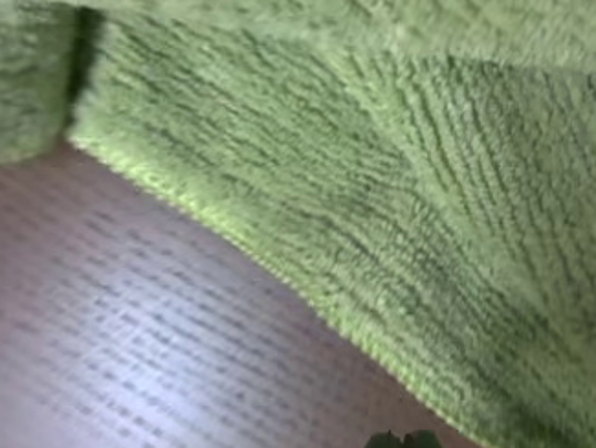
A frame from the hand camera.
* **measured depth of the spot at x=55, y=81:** 0.13 metres
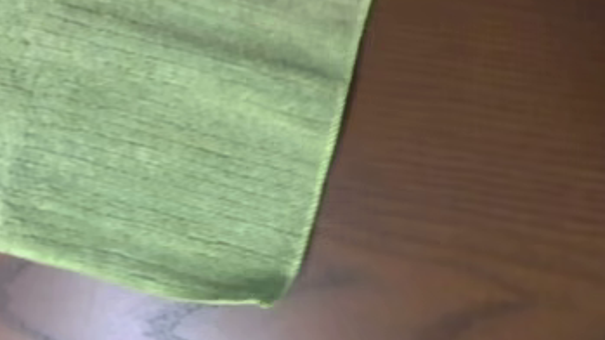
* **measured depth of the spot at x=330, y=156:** 0.28 metres
